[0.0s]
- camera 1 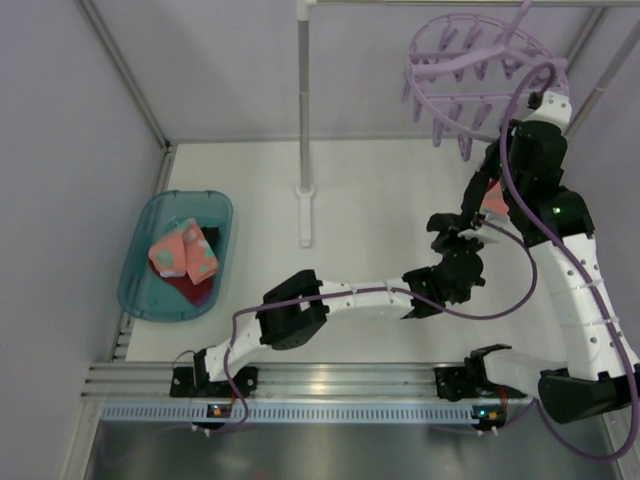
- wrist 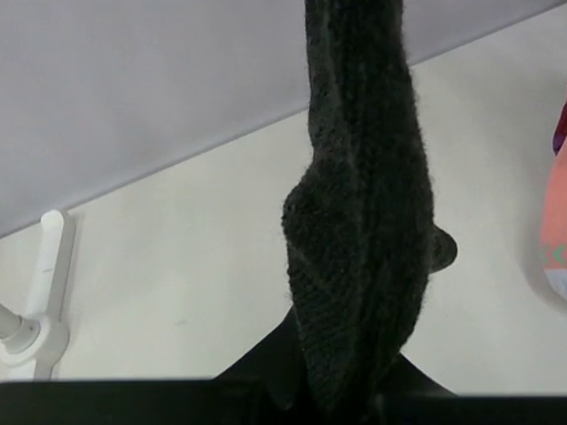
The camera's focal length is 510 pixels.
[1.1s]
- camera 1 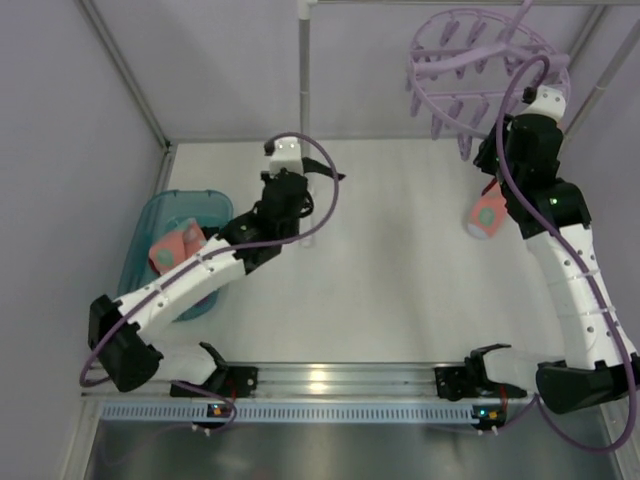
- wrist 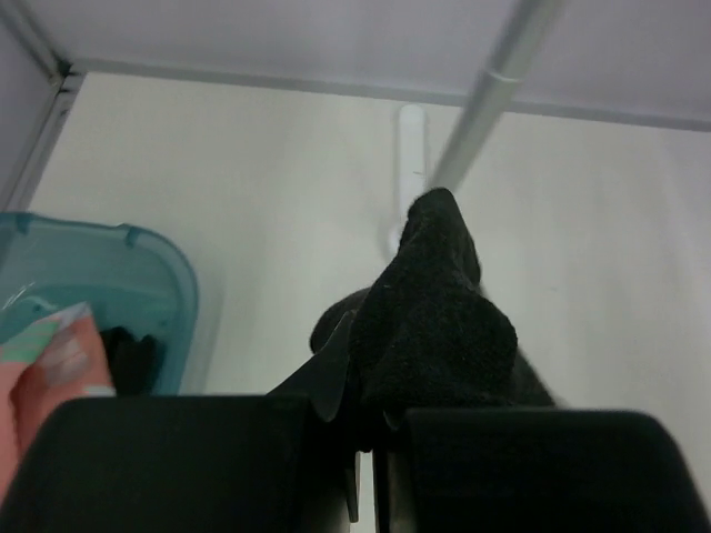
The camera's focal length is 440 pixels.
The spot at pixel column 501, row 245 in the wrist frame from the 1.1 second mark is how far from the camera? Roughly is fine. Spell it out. forty-eight centimetres
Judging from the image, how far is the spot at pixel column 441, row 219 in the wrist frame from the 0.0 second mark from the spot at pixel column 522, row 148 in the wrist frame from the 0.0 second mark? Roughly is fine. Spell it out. ten centimetres
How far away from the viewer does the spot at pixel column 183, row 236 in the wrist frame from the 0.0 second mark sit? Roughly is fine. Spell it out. fifty-four centimetres
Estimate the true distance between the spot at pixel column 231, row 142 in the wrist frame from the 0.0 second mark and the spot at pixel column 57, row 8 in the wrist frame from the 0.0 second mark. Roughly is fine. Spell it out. twenty-two centimetres
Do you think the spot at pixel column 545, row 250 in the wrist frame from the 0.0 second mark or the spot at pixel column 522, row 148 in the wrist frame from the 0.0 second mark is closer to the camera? the spot at pixel column 545, row 250 in the wrist frame from the 0.0 second mark
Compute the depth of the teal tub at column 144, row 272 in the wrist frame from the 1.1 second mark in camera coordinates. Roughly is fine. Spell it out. forty-one centimetres
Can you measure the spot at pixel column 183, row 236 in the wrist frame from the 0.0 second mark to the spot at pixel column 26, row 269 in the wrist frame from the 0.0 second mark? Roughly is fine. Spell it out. twenty-two centimetres
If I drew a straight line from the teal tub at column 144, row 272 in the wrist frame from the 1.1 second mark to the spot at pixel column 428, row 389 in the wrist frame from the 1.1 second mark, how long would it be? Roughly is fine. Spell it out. forty-one centimetres
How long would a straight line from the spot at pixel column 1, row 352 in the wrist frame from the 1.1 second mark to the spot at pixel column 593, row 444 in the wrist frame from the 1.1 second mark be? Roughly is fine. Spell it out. forty-five centimetres
